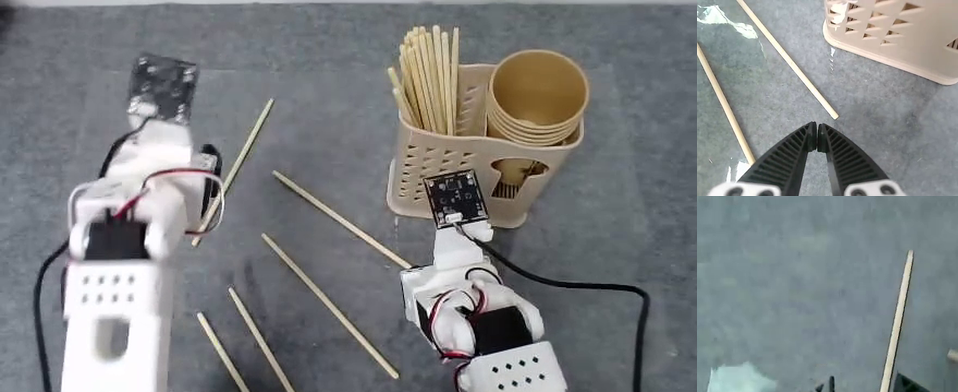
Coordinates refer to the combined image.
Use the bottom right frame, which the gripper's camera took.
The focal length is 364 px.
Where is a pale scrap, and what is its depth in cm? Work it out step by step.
Location: (737, 385)
Opposite edges: (707, 391), (772, 379)
Span in pixels = sqrt((772 - 707)**2 + (391 - 379)**2) = 66 px
True span ~ 5.4 cm
Distance from the camera = focal length * true span / span in pixels = 364 * 5.4 / 66 = 29.8 cm
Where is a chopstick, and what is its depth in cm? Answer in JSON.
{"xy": [888, 368], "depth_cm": 27.1}
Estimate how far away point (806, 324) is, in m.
0.301
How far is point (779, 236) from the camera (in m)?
0.348
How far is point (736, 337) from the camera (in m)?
0.307
